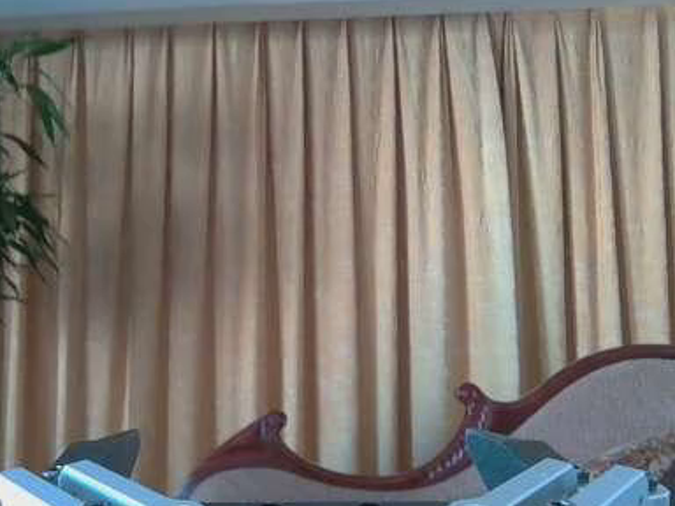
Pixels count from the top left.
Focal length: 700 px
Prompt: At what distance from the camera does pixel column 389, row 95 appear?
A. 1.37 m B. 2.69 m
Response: B.

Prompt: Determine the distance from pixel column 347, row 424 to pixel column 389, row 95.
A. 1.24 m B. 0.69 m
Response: A.

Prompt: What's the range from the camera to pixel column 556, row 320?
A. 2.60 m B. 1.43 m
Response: A.

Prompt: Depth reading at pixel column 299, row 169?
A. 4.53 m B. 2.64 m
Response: B.

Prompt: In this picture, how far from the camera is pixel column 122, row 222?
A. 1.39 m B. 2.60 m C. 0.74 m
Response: B.

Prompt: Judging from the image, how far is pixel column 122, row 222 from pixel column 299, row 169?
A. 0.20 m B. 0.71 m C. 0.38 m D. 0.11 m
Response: B.

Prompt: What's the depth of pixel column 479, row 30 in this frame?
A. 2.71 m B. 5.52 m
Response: A.

